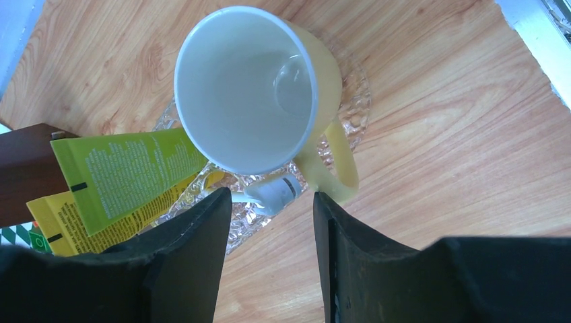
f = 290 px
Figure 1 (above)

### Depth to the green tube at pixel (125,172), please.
The range from the camera to the green tube at pixel (125,172) is 6 inches.

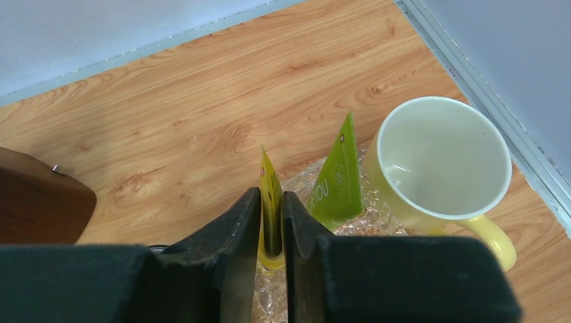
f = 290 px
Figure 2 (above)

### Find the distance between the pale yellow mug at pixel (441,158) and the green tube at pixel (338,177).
From the pale yellow mug at pixel (441,158) to the green tube at pixel (338,177) it is 5 inches.

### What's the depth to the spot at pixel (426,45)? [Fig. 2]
The camera depth at the spot at pixel (426,45) is 13 inches.

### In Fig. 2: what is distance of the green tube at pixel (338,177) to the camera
From the lens, the green tube at pixel (338,177) is about 5 inches away.

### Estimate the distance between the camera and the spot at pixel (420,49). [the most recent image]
The camera sees the spot at pixel (420,49) at a depth of 13 inches.

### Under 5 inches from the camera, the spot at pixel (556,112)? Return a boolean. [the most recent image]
false

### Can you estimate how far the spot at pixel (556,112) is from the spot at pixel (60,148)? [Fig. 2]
The spot at pixel (556,112) lies at a distance from the spot at pixel (60,148) of about 21 inches.

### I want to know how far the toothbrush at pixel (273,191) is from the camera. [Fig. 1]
The toothbrush at pixel (273,191) lies at roughly 6 inches from the camera.

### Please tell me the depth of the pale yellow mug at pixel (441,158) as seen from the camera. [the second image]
The pale yellow mug at pixel (441,158) lies at roughly 9 inches from the camera.

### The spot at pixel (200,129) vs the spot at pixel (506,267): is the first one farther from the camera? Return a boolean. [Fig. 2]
true

